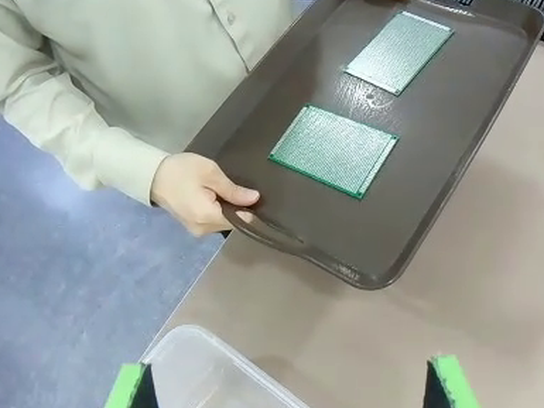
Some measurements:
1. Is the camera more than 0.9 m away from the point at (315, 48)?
No
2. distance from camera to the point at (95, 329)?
The camera is 169 cm from the point at (95, 329).
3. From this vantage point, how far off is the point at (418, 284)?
Somewhere near 60 cm.
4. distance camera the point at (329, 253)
Roughly 48 cm.
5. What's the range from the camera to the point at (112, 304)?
The depth is 172 cm.
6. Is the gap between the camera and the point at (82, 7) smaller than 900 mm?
Yes
